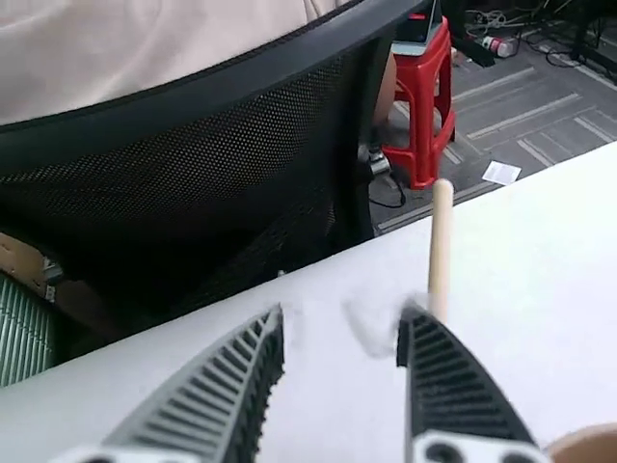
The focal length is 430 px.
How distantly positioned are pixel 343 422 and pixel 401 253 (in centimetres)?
15.0

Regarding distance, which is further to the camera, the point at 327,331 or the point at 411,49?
the point at 411,49

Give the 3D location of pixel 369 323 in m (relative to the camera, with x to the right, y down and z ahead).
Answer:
(0.048, 0.071, 0.342)

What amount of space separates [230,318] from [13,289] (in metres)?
0.831

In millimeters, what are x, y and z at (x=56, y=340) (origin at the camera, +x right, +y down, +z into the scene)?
(-610, 261, 1056)

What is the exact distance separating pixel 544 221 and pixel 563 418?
0.168 metres

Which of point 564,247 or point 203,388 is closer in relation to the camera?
point 203,388

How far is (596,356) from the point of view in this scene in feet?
0.979

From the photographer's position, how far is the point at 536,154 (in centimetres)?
146.1

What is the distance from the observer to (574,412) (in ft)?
0.911

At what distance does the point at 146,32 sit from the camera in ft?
1.022

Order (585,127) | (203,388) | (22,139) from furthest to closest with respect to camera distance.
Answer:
(585,127)
(22,139)
(203,388)

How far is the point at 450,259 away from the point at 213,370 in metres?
0.307

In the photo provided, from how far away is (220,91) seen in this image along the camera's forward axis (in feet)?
0.988

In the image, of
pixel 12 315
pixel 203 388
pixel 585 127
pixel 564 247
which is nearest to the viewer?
pixel 203 388

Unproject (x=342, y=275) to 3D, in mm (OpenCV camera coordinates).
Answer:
(29, 37, 375)

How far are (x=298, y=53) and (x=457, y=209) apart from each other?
20.3cm

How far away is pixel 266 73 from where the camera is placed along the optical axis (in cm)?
30.4

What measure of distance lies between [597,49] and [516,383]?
196.8 cm

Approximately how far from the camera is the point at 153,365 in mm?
350

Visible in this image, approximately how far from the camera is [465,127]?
5.275 ft

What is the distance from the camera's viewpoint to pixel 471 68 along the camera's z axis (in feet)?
6.037

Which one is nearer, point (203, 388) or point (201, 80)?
point (203, 388)
